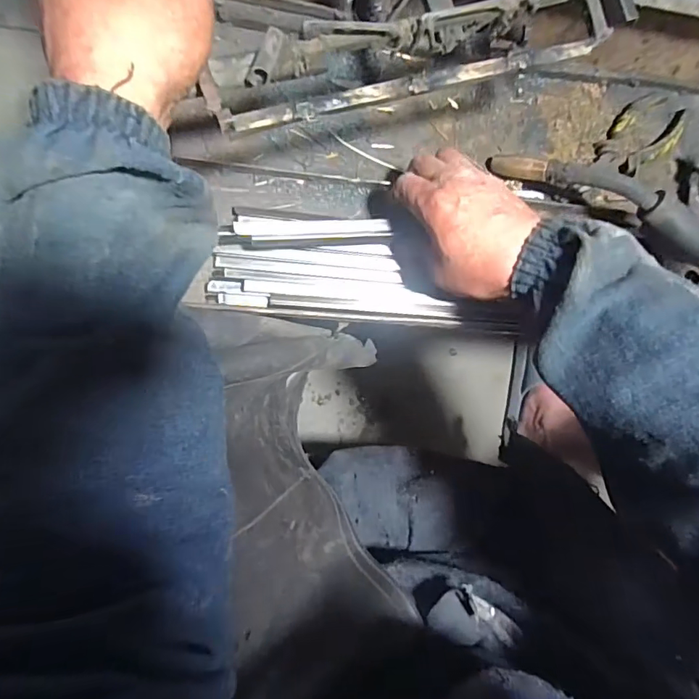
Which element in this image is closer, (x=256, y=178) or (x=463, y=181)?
(x=463, y=181)

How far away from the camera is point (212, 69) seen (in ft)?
0.932

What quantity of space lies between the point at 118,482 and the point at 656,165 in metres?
0.530

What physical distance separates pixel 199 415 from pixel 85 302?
0.242 ft

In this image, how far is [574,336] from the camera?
0.977ft

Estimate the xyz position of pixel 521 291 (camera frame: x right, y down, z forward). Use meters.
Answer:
(0.112, -0.037, 0.323)

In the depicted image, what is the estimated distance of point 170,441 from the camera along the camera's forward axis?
22.0cm

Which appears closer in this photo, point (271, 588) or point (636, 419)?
point (636, 419)

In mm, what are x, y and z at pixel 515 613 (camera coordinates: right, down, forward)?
(134, 214, 402)

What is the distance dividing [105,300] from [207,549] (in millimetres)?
119

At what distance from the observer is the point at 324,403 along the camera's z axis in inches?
31.30

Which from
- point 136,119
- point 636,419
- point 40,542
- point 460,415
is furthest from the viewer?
point 460,415

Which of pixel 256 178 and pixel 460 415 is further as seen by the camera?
pixel 460 415

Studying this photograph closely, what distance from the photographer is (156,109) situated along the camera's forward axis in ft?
0.721

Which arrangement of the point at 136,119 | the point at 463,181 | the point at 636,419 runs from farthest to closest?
1. the point at 463,181
2. the point at 636,419
3. the point at 136,119

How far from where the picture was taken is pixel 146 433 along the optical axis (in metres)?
0.212

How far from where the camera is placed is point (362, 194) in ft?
1.400

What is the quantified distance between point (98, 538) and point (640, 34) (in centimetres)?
62.0

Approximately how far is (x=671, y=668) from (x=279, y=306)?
390 millimetres

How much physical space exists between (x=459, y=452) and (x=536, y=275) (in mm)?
565

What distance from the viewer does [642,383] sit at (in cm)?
27.5

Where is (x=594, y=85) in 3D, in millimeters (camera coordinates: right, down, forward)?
(230, -248, 467)

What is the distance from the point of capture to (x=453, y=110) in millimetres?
448
